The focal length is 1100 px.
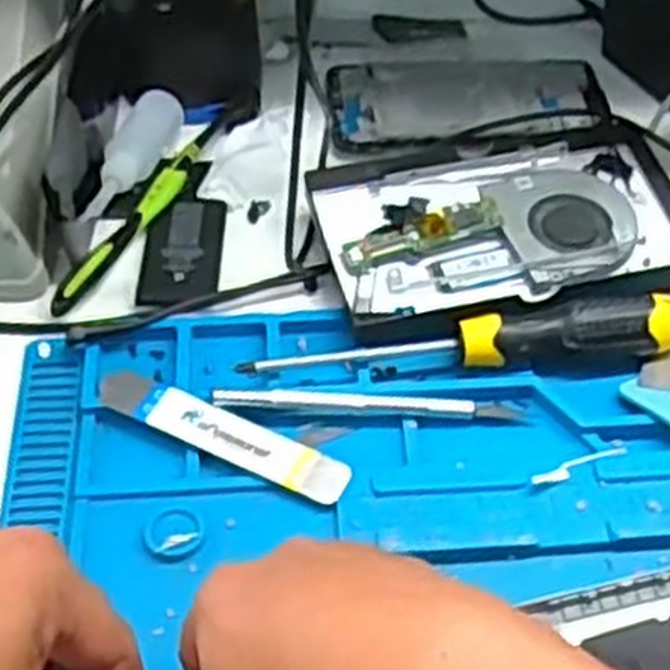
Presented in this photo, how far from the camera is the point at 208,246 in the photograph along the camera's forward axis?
22.06 inches

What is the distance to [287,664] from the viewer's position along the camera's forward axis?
0.28m

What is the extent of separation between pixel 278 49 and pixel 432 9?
0.331ft

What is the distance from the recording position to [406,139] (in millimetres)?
607

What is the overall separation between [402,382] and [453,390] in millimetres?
24

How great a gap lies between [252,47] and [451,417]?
273 mm

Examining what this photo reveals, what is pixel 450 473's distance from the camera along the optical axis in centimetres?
46.1

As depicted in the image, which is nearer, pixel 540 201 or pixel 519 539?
pixel 519 539

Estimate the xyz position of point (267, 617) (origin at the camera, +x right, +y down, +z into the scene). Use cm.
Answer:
(-1.8, 7.8, 30.1)

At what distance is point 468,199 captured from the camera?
0.55 m

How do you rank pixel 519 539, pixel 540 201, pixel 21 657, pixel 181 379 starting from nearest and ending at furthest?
pixel 21 657 → pixel 519 539 → pixel 181 379 → pixel 540 201

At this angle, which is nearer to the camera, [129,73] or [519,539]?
[519,539]

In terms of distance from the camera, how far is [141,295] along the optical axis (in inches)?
21.12

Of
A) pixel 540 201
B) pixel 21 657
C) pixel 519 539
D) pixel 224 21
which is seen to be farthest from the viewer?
pixel 224 21

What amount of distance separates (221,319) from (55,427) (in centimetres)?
8.9

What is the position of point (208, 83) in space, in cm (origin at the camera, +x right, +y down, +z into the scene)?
(-6.7, -13.5, 62.2)

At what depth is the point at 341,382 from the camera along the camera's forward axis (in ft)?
1.63

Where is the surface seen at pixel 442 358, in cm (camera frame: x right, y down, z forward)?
(4.9, 1.1, 50.0)

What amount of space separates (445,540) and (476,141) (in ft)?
0.76

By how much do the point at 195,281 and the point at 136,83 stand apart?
127 mm

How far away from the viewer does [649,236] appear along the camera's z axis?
55.2cm

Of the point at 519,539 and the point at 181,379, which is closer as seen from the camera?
the point at 519,539

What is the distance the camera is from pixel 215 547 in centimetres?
44.2
